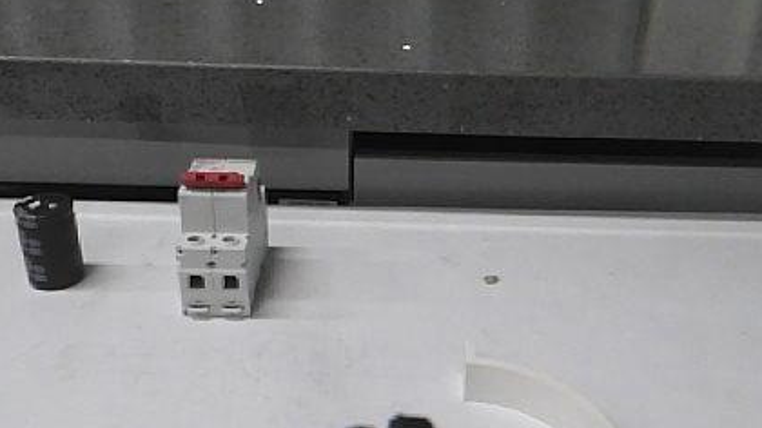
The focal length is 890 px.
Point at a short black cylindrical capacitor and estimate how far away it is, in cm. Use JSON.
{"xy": [48, 227], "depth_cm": 47.3}
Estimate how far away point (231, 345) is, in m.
0.45
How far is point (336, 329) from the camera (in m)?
0.46
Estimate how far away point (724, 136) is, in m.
0.55
